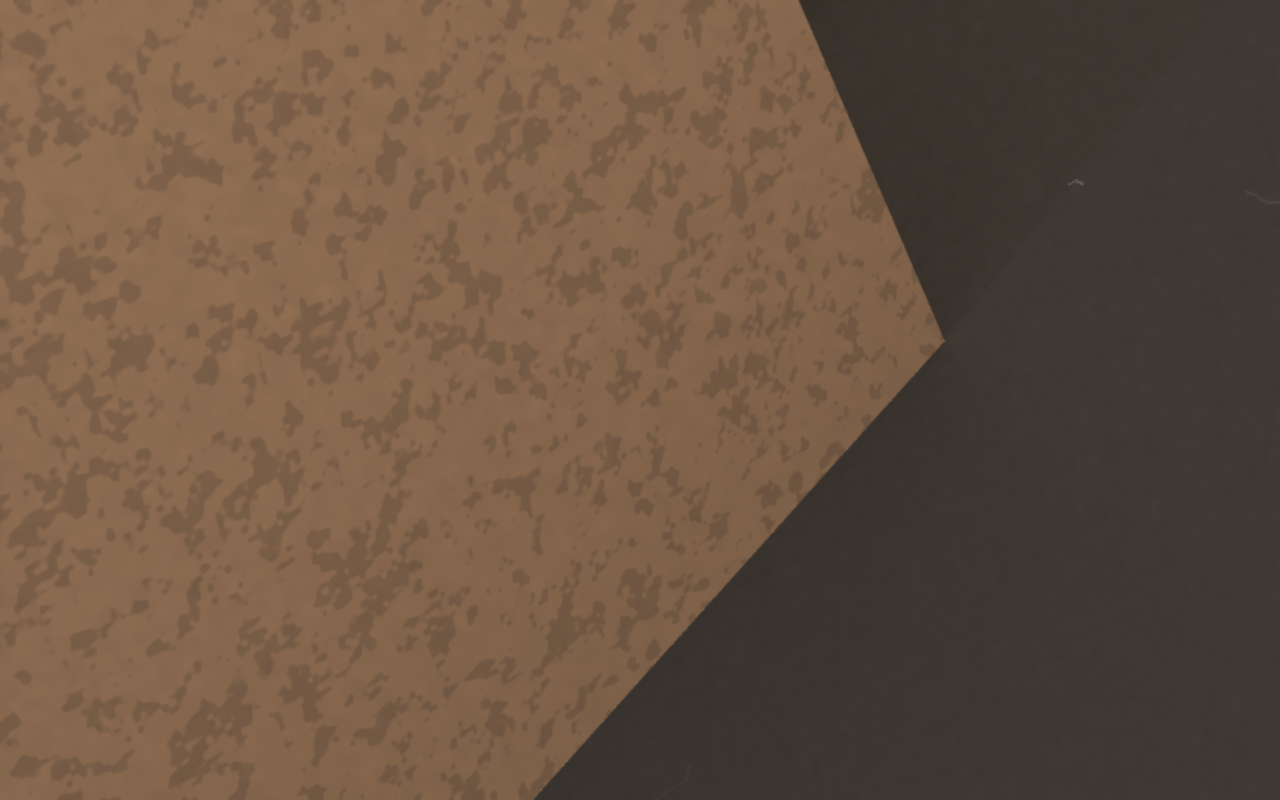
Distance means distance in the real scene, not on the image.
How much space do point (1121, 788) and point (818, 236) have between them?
3.29 inches

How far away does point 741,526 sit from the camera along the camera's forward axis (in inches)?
12.23

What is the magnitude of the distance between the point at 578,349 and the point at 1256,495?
3.37 inches

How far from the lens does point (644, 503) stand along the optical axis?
297 mm

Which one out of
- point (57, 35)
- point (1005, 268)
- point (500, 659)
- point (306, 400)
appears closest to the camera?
point (57, 35)

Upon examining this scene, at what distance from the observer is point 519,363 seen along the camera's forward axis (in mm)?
276

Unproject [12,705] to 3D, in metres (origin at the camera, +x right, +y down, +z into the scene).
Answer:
(-0.065, 0.032, 0.242)

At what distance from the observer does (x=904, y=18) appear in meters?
0.388

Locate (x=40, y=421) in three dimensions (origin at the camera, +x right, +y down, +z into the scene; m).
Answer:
(-0.061, 0.002, 0.235)

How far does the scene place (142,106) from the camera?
0.233m

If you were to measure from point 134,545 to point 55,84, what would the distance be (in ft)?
0.167

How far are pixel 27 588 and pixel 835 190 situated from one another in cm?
12.0

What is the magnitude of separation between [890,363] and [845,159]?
0.033 metres

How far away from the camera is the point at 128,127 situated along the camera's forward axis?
0.232m

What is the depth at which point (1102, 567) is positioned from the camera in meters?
0.288

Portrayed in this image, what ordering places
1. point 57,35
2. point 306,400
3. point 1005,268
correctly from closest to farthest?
1. point 57,35
2. point 306,400
3. point 1005,268

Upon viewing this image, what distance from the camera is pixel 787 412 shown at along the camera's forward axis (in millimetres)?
311

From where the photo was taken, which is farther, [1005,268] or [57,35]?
[1005,268]

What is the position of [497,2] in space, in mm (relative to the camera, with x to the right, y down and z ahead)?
(-16, -44, 259)

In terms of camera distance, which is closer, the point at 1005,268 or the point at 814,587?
the point at 814,587

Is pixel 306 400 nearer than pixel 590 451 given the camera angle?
Yes

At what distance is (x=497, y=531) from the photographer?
0.922 feet

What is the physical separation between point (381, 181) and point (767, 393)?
0.073 meters
